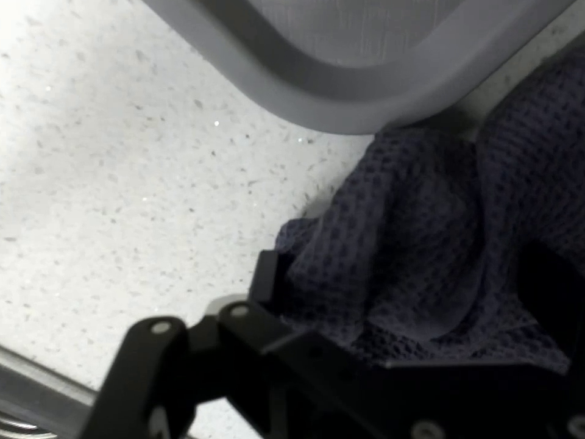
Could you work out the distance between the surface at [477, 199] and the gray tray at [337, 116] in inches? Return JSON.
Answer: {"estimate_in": 2.1}
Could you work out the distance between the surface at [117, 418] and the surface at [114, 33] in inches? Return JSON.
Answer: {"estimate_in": 4.9}
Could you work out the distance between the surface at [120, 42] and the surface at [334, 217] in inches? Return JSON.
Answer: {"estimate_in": 3.7}
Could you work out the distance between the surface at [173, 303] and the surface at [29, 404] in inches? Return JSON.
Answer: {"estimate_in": 4.2}
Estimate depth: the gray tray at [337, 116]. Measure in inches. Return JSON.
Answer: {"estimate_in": 6.0}
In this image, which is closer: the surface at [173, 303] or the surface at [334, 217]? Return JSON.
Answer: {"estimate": "surface at [334, 217]"}
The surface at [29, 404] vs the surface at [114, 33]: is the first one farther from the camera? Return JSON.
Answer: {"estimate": true}
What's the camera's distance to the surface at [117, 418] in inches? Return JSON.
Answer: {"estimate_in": 3.2}
